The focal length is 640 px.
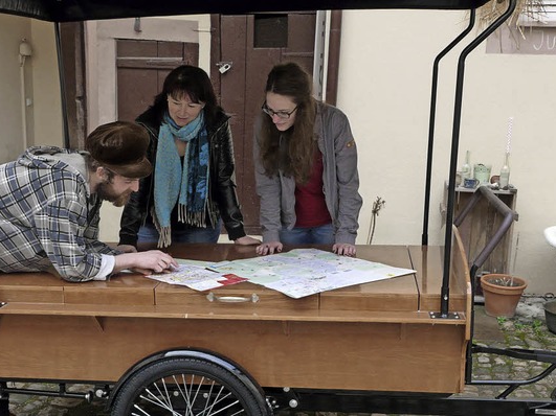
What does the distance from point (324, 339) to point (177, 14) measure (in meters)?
1.69

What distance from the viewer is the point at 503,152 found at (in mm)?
4971

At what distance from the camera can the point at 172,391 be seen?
7.95 feet

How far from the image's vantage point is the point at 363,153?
5075 mm

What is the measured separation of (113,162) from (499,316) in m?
3.42

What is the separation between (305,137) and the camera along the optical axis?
2889mm

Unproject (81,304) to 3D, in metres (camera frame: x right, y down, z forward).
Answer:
(-0.71, 0.35, 2.28)

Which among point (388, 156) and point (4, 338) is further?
point (388, 156)

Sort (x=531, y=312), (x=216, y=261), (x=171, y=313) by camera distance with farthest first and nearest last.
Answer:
(x=531, y=312) → (x=216, y=261) → (x=171, y=313)

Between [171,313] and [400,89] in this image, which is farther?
[400,89]

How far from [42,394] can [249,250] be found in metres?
1.07

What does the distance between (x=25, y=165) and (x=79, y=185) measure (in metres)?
0.21

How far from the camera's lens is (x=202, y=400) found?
2.41 m

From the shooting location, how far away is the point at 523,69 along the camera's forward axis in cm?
483

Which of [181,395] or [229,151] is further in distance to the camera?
[229,151]

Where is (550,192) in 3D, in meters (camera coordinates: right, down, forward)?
(2.10, -0.12, 4.99)

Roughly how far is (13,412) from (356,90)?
327 centimetres

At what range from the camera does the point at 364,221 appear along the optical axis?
521cm

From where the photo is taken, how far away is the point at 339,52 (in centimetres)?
488

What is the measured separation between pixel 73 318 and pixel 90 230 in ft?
1.47

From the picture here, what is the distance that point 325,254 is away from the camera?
111 inches

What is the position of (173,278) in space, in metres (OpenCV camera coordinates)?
(-0.40, 0.27, 2.42)

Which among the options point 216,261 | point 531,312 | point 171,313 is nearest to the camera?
point 171,313
